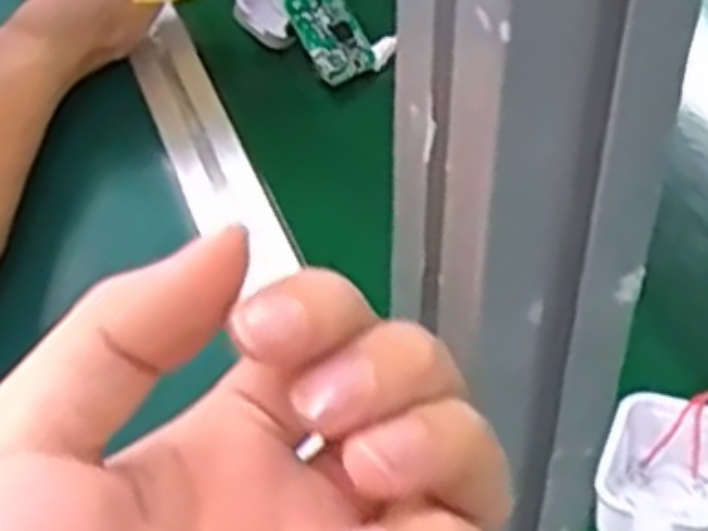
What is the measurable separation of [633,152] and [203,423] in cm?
10.0

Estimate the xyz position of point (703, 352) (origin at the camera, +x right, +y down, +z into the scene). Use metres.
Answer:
(0.182, 0.044, 0.615)

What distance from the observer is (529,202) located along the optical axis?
21.4 cm

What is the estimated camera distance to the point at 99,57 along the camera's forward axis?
2.135 feet

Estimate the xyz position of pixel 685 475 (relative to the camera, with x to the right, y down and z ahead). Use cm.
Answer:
(13.3, 8.3, 48.0)

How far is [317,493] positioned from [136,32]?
19.17 inches

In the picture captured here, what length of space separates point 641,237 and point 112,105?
45.7cm

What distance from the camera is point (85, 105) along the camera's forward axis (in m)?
0.637

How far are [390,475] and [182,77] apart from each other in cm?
51.3

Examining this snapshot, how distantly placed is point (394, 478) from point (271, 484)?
0.032m

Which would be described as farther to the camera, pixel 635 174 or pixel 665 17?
pixel 635 174

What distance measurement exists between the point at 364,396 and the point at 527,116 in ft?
0.194

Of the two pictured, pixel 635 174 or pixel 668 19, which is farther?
pixel 635 174

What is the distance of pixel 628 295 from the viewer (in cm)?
24.4

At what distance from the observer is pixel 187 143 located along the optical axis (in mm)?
632

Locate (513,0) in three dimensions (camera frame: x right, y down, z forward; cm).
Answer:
(2.5, -4.1, 17.7)

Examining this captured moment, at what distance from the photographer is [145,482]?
0.227 m

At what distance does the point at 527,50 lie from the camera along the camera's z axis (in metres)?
0.185

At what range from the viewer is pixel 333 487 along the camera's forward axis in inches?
9.00

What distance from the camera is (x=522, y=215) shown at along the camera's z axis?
21.5 centimetres
